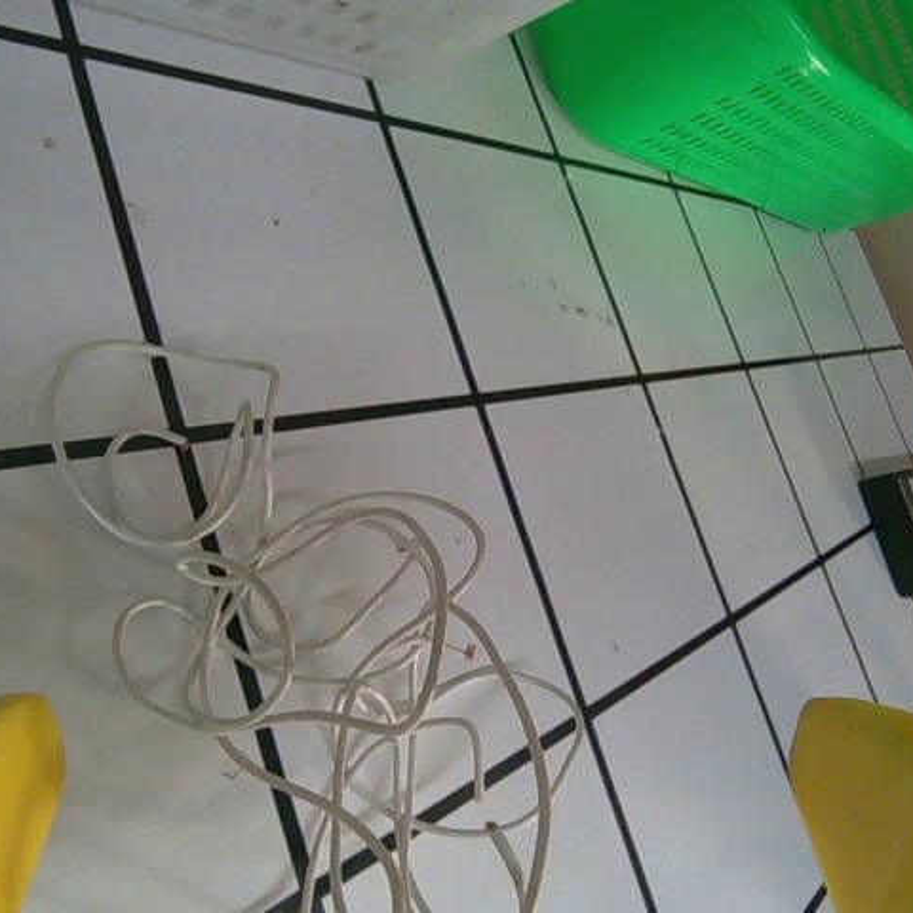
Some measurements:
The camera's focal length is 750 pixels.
offset from gripper axis to the green basket at x=828, y=143: Right 18.9 centimeters, up 5.0 centimeters
the white basket at x=381, y=38 horizontal offset from tool tip: Left 1.2 centimeters
forward gripper travel left to the white basket at x=381, y=38: 17.9 centimeters
the white basket at x=381, y=38 vertical misalignment, end effector frame: Up 8.6 centimeters
approach-axis distance from the gripper tips to the green basket at x=828, y=143: 30.7 centimeters
